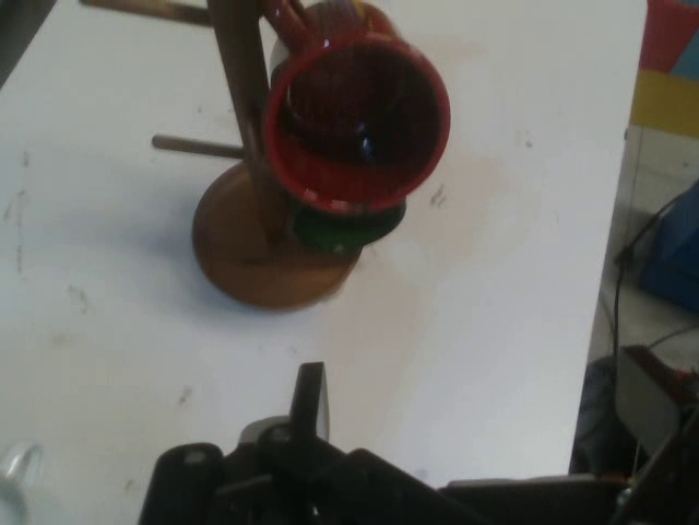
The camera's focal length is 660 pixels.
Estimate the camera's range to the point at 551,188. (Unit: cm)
The depth is 61.5 centimeters.
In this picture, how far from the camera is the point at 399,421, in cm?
Looks like 52.6 centimeters.
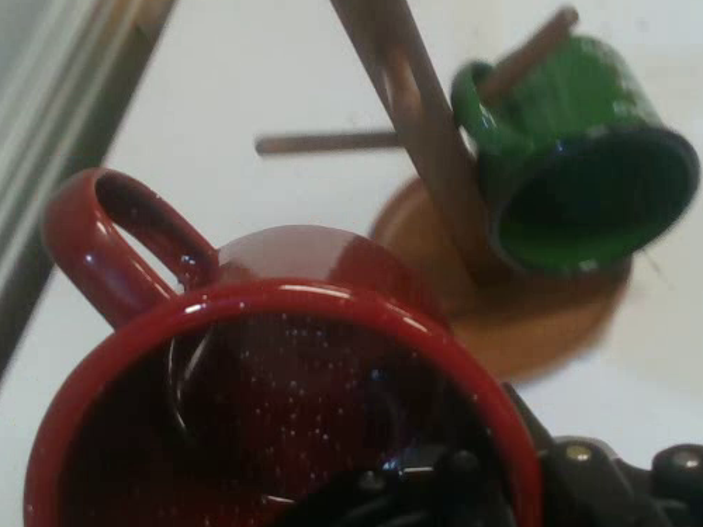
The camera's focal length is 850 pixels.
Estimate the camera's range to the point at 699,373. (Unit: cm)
The depth is 41.6 centimeters.
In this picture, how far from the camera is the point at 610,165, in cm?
Looks like 39.0 centimeters.
